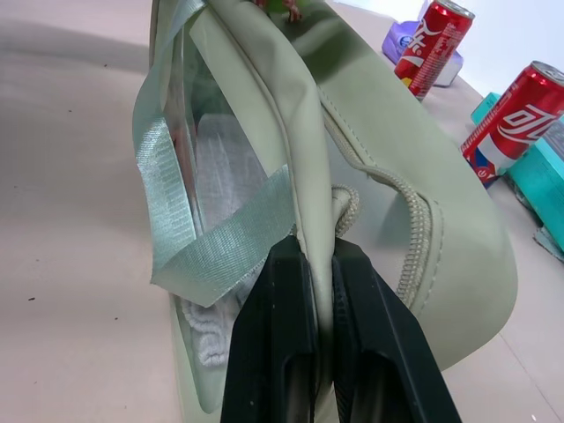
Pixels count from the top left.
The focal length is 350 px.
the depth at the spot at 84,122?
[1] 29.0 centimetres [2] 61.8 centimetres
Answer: 1
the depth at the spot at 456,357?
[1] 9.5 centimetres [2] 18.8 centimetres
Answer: 1
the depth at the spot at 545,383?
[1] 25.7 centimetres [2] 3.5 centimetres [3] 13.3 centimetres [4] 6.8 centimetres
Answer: 1
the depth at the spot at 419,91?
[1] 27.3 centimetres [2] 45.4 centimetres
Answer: 2
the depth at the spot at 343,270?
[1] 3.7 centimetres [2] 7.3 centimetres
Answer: 2
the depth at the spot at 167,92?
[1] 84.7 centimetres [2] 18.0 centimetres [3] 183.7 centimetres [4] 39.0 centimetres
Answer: 2
